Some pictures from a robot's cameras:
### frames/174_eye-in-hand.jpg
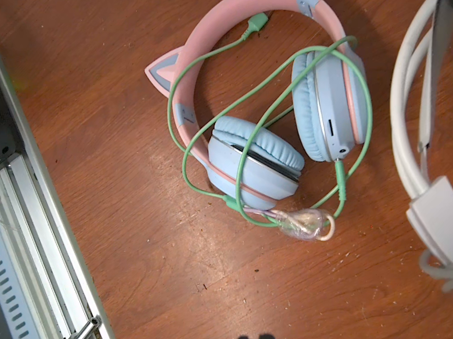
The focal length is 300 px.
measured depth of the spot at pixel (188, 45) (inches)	12.0
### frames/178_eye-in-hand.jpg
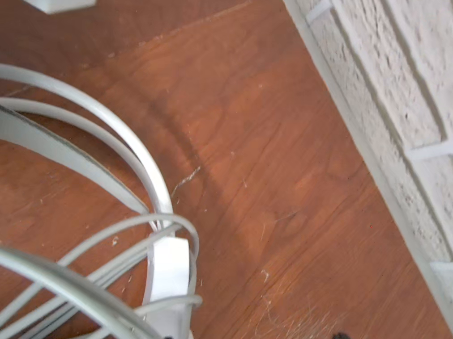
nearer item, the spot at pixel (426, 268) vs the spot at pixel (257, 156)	spot at pixel (257, 156)
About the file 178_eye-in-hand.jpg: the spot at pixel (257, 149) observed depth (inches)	10.2
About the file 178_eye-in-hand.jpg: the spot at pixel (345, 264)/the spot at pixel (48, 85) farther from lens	spot at pixel (345, 264)
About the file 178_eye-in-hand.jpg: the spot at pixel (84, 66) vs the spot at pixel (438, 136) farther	spot at pixel (438, 136)
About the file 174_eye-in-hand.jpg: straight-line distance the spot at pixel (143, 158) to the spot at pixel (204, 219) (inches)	3.9
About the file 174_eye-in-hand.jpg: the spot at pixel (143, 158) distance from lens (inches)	13.9
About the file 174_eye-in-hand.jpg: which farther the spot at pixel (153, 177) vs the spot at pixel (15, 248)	spot at pixel (15, 248)
